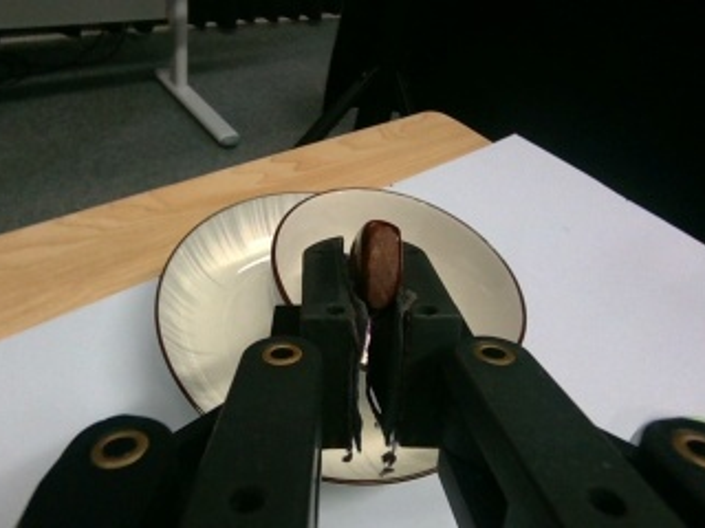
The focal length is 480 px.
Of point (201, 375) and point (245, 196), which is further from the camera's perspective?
point (245, 196)

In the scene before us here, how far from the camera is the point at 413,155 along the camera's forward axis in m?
0.472

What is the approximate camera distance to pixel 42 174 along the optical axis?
118.8 cm

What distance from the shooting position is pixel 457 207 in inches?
15.23

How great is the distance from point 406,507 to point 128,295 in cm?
17.4

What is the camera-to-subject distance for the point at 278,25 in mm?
2325

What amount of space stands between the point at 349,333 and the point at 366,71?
1.458m

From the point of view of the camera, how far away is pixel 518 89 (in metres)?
1.041

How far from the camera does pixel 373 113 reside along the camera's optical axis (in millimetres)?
1504

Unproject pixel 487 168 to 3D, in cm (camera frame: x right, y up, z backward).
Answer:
(12.3, 8.8, -44.7)

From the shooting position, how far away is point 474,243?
0.241 metres

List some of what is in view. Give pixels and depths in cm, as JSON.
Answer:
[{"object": "bowl", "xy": [468, 265], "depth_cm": 24.0}]

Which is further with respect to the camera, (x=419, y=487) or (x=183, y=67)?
(x=183, y=67)

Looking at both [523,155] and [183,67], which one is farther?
[183,67]

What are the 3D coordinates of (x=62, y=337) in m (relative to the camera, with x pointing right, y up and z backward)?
(-0.142, -0.036, -0.221)

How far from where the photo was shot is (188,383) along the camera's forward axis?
0.191 metres

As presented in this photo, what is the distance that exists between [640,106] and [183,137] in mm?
1191

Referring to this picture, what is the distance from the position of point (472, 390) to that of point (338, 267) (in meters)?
0.042
